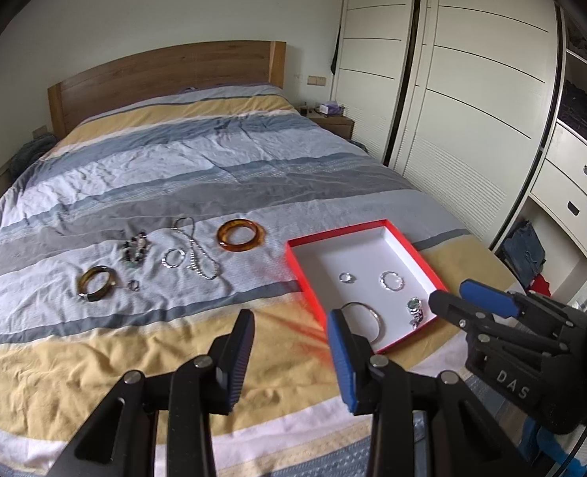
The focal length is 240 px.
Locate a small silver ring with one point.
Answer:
(347, 277)

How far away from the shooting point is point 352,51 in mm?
1469

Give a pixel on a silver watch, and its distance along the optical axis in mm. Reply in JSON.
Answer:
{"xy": [415, 308], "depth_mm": 321}

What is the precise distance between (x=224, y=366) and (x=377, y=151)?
177.0 cm

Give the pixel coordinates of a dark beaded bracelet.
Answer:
(137, 249)

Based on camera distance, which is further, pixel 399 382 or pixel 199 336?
pixel 199 336

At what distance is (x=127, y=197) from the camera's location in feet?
1.646

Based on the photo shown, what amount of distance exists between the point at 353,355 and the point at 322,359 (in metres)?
0.211

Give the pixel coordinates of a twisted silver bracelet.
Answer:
(392, 280)

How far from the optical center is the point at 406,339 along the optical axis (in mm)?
286

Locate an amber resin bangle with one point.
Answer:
(240, 235)

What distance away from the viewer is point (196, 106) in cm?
117.1

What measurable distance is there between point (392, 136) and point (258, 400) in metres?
1.651

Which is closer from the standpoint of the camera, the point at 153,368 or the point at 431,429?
the point at 431,429

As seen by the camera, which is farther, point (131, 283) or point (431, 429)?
point (131, 283)

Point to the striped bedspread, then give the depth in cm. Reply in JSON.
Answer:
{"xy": [176, 160], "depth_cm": 68.0}

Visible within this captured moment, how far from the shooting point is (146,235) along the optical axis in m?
0.400

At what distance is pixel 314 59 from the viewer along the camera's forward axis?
1.624 metres

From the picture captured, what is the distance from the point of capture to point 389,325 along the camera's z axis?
12.31 inches

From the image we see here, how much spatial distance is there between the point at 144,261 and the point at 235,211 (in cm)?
20.2

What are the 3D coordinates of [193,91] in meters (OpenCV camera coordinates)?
(-0.643, -0.963, 1.269)

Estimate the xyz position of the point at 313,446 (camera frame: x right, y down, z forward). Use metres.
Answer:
(0.021, 0.208, 0.177)

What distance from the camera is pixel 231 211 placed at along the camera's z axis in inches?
18.50
